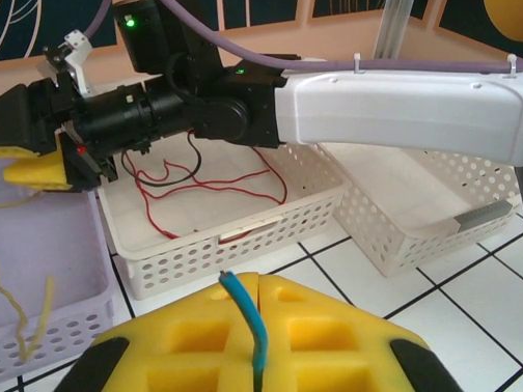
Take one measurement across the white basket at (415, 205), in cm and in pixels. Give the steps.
Physical span: about 20.1 cm
Edge pixels: (339, 207), (507, 222)
Span in the image = sqrt((507 - 339)^2 + (222 - 207)^2) = 169 px
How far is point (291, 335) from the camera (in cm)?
6.9
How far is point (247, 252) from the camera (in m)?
0.440
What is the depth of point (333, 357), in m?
0.060
